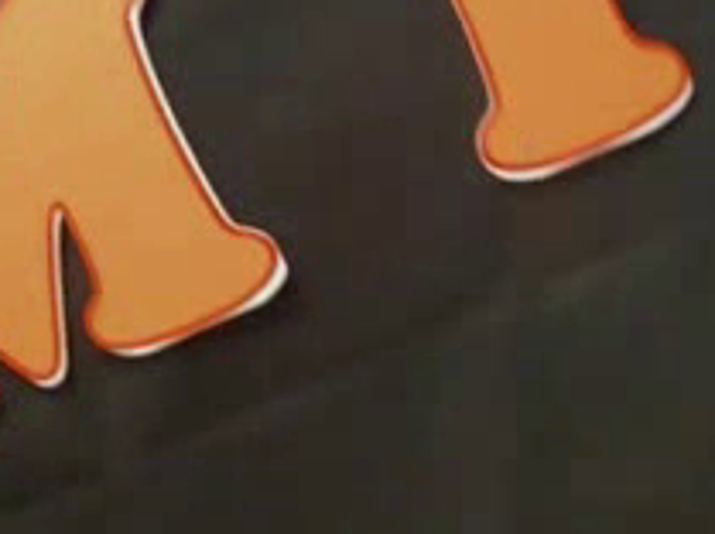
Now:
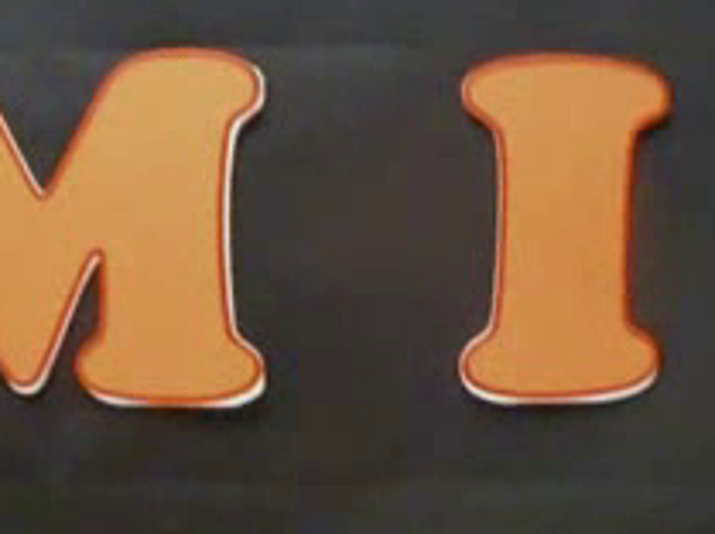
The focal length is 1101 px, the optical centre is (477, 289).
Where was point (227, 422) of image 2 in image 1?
[268, 323]
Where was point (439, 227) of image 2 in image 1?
[390, 24]
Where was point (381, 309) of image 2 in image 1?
[368, 134]
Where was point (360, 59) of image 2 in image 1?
out of view
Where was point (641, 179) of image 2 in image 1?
out of view
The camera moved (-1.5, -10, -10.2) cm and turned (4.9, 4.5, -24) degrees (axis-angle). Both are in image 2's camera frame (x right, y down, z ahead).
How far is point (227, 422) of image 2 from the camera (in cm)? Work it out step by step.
Match in image 1: (268, 323)
Lens distortion: too large to triangulate
Depth ~ 84.0 cm
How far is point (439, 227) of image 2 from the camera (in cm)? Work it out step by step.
Match in image 1: (390, 24)
Lens distortion: too large to triangulate
Depth ~ 85.3 cm
